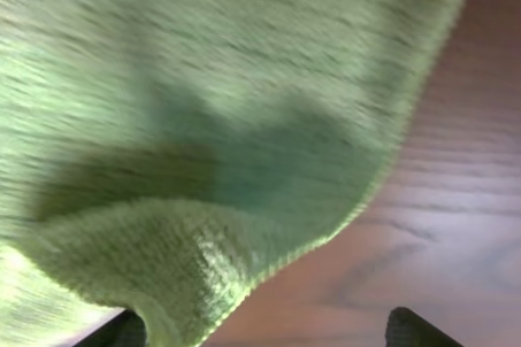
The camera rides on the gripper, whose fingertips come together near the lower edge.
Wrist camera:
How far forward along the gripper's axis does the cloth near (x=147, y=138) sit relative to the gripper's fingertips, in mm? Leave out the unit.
46
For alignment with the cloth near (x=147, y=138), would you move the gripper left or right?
left
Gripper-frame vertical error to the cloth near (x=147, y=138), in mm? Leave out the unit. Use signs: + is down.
-40
